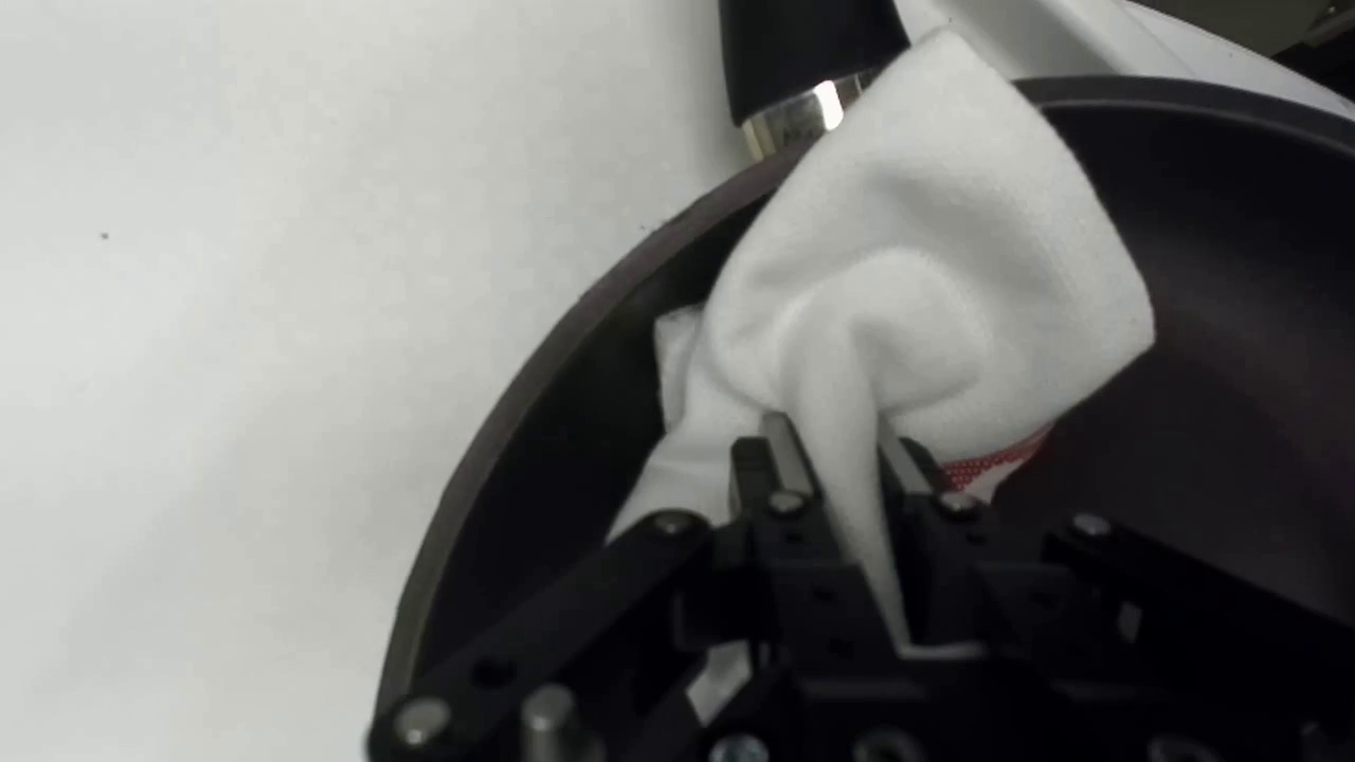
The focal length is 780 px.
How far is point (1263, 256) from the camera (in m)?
0.204
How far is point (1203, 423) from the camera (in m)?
0.223
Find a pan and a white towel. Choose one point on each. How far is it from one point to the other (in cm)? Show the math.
Pan: pixel (1202, 451), depth ≈ 22.4 cm
White towel: pixel (928, 297), depth ≈ 14.9 cm
Offset in the image plane ≈ 10.9 cm
Depth offset = 22.4 - 14.9 = 7.5 cm
Total distance = √(offset in the image plane² + depth offset²) = √(10.9² + 7.5²) = 13.2 cm
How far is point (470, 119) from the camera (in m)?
0.215
